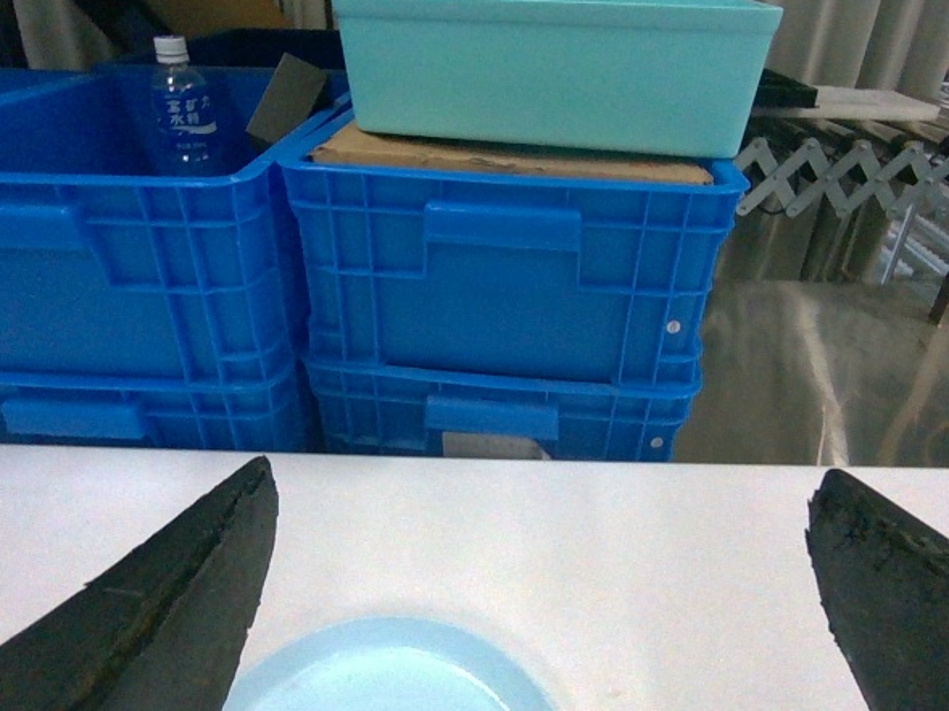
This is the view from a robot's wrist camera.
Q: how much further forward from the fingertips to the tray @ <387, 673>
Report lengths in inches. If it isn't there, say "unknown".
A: about 5.1 inches
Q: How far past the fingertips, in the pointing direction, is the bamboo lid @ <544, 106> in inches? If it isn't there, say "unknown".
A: unknown
